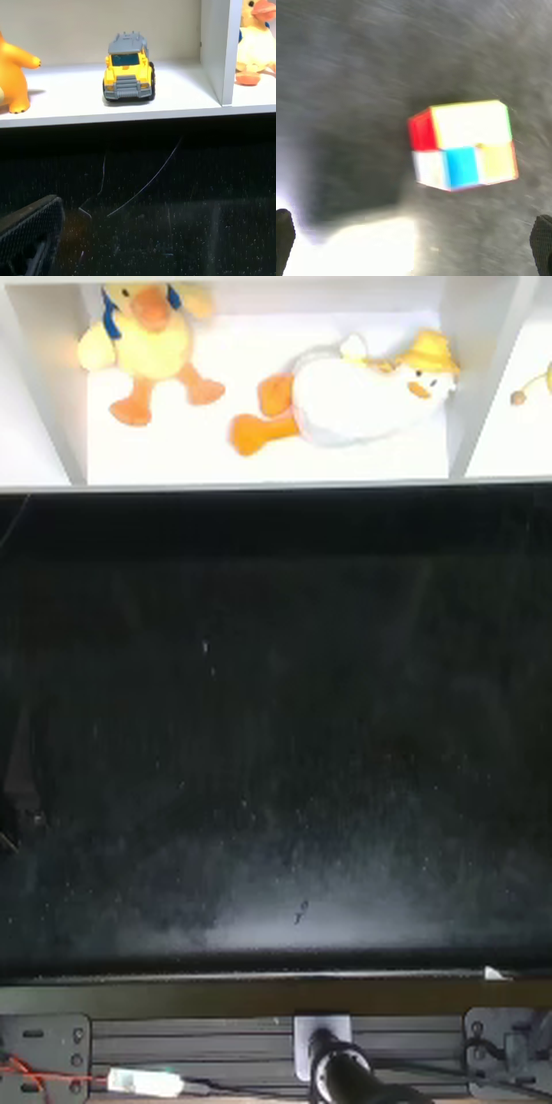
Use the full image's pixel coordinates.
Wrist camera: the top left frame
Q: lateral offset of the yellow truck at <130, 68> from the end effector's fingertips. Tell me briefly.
From here, 0.056 m left.
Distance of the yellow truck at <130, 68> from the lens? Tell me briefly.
Depth: 0.288 m.
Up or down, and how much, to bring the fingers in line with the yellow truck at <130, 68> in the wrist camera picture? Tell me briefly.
Just 0.018 m up.
